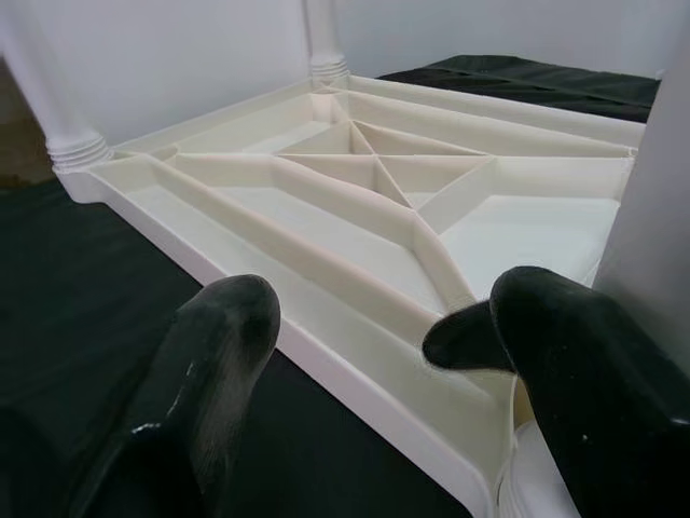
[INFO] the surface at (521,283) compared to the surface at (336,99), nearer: the surface at (521,283)
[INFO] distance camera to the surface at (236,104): 51.6 centimeters
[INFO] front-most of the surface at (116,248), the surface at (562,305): the surface at (562,305)
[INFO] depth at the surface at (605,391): 6.2 centimeters
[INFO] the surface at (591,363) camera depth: 6.5 centimeters
